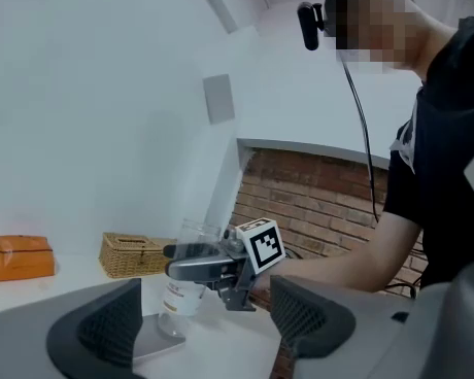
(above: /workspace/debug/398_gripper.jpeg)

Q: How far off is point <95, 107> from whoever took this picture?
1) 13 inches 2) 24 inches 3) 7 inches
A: 1) 13 inches
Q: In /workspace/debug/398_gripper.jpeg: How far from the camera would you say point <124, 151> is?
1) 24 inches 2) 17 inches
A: 2) 17 inches
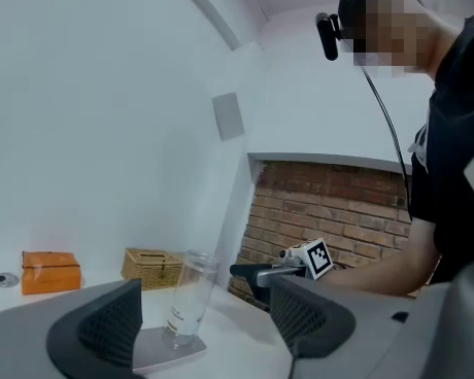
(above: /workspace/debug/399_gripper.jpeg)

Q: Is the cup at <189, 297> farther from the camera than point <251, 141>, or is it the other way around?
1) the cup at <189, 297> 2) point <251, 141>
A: 2) point <251, 141>
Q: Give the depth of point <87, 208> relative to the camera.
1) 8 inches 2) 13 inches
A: 2) 13 inches
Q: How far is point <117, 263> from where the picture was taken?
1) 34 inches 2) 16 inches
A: 2) 16 inches
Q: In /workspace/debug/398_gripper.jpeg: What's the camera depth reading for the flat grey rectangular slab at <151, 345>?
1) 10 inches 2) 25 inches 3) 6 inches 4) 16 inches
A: 3) 6 inches
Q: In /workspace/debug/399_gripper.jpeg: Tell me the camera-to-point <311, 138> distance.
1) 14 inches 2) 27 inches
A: 2) 27 inches
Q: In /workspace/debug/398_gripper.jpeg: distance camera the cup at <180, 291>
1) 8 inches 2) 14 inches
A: 1) 8 inches
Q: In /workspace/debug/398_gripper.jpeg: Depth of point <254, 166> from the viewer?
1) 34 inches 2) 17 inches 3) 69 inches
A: 1) 34 inches
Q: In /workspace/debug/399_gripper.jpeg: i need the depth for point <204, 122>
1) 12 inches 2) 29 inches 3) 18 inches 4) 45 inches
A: 2) 29 inches
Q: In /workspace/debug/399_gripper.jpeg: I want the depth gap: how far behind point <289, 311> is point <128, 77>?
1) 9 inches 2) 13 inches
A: 2) 13 inches
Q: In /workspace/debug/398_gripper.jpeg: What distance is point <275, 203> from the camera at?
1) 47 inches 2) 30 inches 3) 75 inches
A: 2) 30 inches
